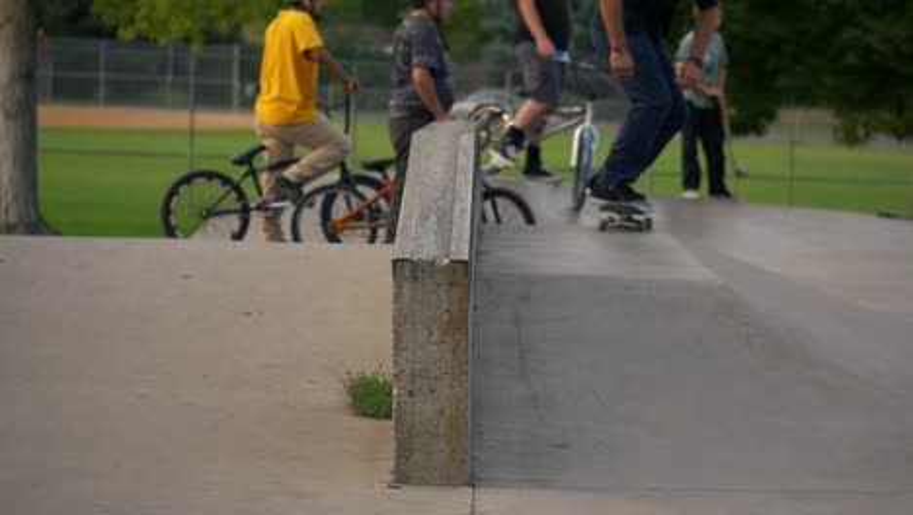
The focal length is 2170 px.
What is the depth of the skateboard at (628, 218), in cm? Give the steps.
Endpoints: (597, 222), (653, 221)
Actual size ≈ 29.8 cm
Apparent size = √((653 - 597)² + (222 - 221)²) = 56 px
Distance from the camera = focal length × actual size / apparent size = 2170 × 29.8 / 56 = 1154.8 cm
